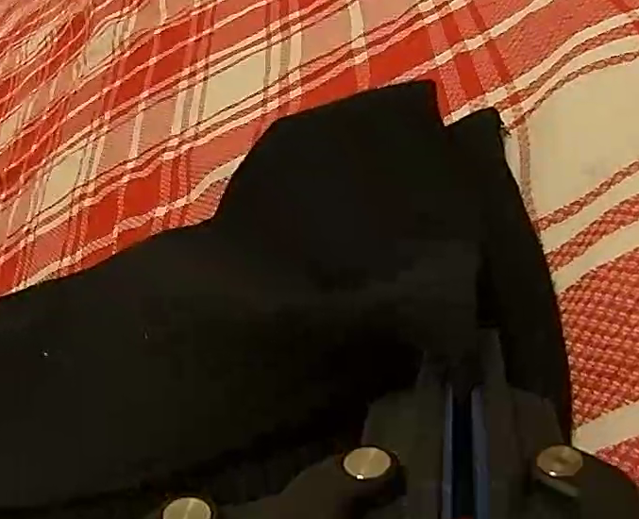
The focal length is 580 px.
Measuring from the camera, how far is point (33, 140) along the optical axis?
0.491m

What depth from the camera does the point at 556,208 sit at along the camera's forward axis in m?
0.140

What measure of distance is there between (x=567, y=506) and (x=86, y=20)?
0.651 m

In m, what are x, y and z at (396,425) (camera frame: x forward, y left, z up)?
(0.096, -0.012, -0.028)

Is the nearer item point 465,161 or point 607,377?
point 607,377

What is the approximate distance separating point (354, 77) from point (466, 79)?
0.070m

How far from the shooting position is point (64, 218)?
37.2 centimetres

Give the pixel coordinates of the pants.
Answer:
(181, 348)

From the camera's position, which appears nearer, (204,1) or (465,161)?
(465,161)

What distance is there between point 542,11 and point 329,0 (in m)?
0.164

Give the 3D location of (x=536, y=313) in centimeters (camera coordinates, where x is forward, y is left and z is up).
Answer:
(12.4, -4.8, -1.3)

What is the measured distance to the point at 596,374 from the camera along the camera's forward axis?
0.108 meters

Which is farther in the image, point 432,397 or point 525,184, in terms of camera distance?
point 525,184

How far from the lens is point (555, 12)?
0.616 feet

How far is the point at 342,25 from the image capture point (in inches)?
11.74

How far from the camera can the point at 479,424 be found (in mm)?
92

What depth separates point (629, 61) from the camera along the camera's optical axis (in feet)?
0.484

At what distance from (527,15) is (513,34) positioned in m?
0.012
